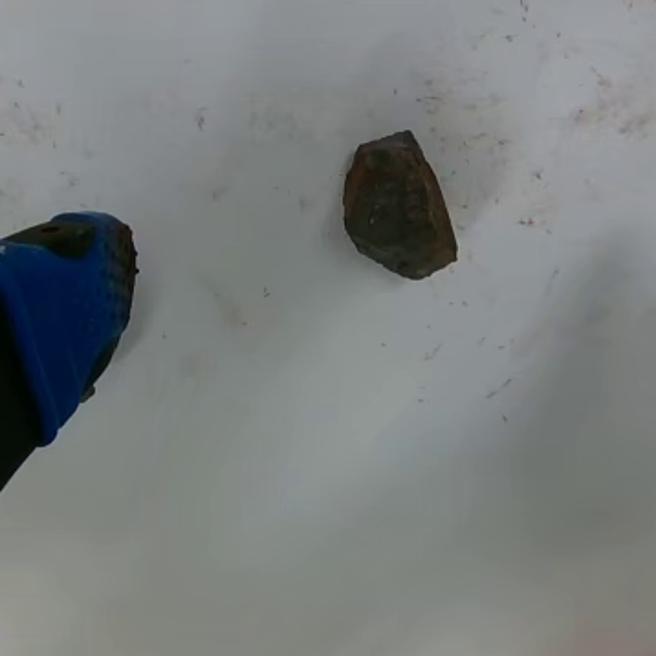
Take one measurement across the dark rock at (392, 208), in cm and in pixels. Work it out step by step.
Real span ≈ 2.8 cm
Edges: (370, 141), (416, 278)
Span in the image = √((416 − 370)² + (278 − 141)²) = 145 px
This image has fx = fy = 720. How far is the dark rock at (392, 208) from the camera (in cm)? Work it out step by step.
Distance from the camera = focal length × real span ÷ span in the image = 720 × 2.8 ÷ 145 = 13.9 cm
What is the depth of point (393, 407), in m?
0.165
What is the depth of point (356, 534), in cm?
18.0
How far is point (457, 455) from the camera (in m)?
0.172
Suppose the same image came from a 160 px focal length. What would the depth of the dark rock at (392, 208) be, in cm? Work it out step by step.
Distance from the camera = focal length × real span ÷ span in the image = 160 × 2.8 ÷ 145 = 3.1 cm
